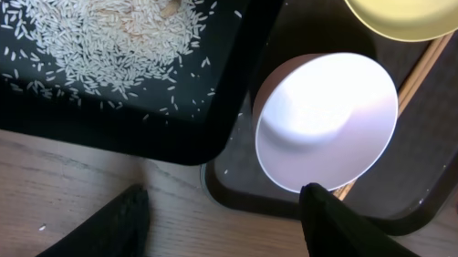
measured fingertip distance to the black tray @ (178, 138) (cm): 15.5
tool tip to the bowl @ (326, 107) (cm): 20.0
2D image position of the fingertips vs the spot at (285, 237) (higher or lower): higher
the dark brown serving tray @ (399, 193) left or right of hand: right
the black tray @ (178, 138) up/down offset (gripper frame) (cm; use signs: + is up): -6.9
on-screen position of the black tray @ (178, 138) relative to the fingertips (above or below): above
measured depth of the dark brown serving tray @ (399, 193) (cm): 33.8
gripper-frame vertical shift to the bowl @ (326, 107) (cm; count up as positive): -5.6
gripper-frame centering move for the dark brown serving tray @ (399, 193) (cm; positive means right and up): [20.4, -17.9]
